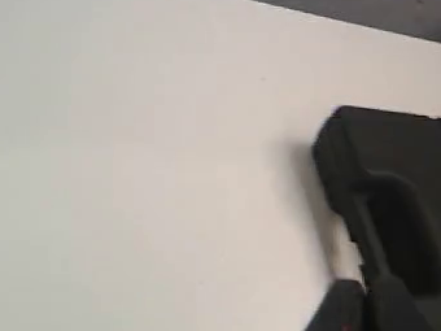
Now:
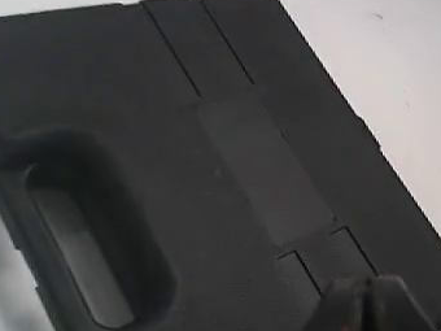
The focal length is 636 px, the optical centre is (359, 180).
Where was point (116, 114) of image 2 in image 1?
[421, 176]
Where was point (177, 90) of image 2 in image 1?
out of view
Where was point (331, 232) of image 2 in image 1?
out of view
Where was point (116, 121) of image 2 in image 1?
[421, 179]
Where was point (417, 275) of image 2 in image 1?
out of view
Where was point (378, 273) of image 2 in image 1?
out of view
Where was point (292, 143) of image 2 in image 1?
out of view
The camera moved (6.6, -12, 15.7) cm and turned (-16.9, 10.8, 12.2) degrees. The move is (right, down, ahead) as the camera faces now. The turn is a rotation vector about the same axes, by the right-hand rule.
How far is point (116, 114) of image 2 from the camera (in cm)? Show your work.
In image 1: (421, 176)
Lens distortion: small
Without the rotation = (421, 176) rotated by (16.9, -10.8, -12.2) degrees = (278, -17)
Shift in x = 278 − 116 = 162 px
Pixels from centre = 278 − 359 = -81 px
Depth = (focal length × move right − pixels from centre × move ahead) ÷ shift = (636 × 6.6 − (-81) × 15.7) ÷ 162 = (4197.6 − (-1271.7)) ÷ 162 = 5469.3 ÷ 162 = 33.8 cm
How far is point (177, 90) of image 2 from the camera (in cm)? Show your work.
In image 1: out of view, so can't triangulate
Estimated depth ≈ 36.7 cm
